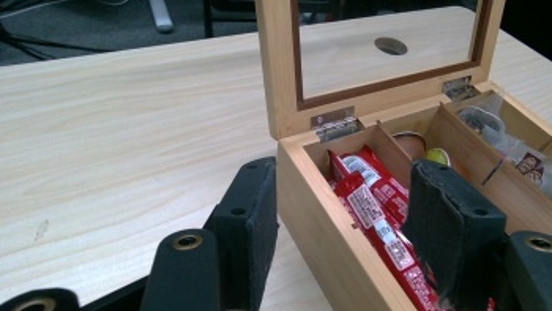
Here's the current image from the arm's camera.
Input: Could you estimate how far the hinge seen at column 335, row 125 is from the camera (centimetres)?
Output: Along the camera's viewing axis, the hinge seen at column 335, row 125 is 25.3 centimetres out.
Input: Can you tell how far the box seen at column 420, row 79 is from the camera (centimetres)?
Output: From the viewpoint of this photo, the box seen at column 420, row 79 is 28.3 centimetres away.
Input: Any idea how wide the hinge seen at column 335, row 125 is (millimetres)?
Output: The real-world width of the hinge seen at column 335, row 125 is close to 19 millimetres.
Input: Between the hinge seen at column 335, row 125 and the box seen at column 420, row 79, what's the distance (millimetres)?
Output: A straight line from the hinge seen at column 335, row 125 to the box seen at column 420, row 79 would be 89 millimetres long.
